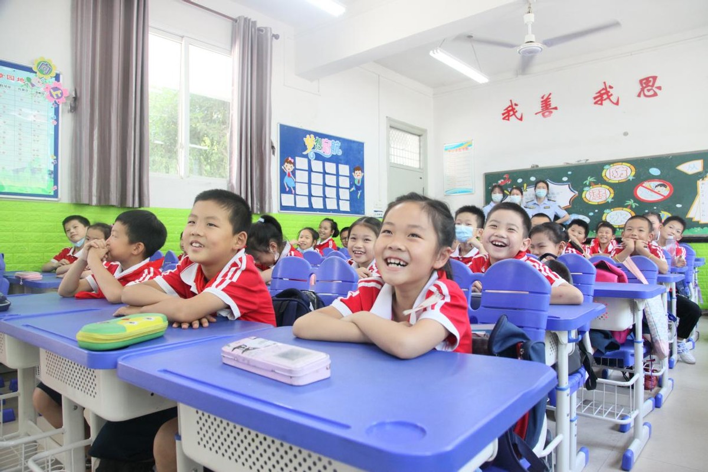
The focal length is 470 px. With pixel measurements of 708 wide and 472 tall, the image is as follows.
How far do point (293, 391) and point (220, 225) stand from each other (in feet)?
3.22

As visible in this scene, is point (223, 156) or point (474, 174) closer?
point (223, 156)

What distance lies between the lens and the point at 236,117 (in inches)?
215

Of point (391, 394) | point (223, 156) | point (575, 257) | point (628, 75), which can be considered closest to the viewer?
point (391, 394)

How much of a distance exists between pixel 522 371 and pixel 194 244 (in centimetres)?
111

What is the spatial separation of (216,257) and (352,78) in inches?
241

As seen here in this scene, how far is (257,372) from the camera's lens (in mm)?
789

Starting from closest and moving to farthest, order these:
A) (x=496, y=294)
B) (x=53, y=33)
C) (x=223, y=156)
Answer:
(x=496, y=294)
(x=53, y=33)
(x=223, y=156)

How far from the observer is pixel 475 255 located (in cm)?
307

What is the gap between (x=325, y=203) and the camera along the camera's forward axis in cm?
668

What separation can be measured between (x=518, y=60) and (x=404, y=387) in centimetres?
753

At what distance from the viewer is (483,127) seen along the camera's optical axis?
26.4ft

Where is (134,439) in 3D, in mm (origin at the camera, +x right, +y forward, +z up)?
(-603, 1299, -559)

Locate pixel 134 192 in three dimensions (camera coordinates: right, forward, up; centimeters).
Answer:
(-214, 459, 42)

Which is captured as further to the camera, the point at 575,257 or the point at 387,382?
the point at 575,257

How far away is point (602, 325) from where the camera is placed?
2324mm

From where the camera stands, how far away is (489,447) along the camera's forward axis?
0.67 metres

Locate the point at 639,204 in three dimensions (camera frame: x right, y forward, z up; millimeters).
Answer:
(3953, 6527, 436)

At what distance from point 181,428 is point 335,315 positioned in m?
0.45

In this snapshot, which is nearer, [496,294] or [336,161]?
[496,294]

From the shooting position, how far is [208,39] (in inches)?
212

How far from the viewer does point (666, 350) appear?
101 inches

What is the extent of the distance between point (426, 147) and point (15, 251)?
6.41 metres
